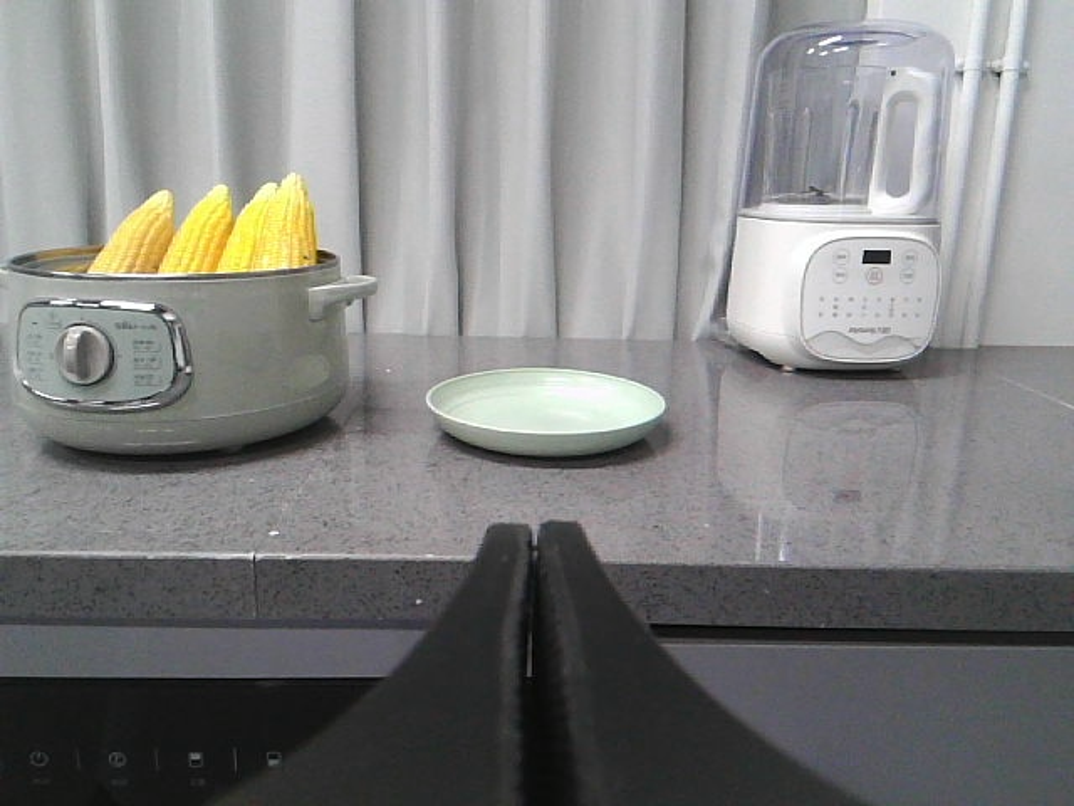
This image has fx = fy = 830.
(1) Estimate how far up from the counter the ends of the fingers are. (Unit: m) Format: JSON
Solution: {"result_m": 0.158}
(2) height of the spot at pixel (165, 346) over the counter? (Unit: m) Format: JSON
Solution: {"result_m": 0.093}
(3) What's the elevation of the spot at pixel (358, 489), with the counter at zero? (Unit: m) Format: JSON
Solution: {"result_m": 0.000}
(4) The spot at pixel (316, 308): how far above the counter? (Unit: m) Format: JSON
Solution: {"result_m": 0.108}
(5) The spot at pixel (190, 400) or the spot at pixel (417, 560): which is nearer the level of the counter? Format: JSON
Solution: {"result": "spot at pixel (417, 560)"}
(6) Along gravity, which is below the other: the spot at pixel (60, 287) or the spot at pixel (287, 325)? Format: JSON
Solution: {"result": "spot at pixel (287, 325)"}
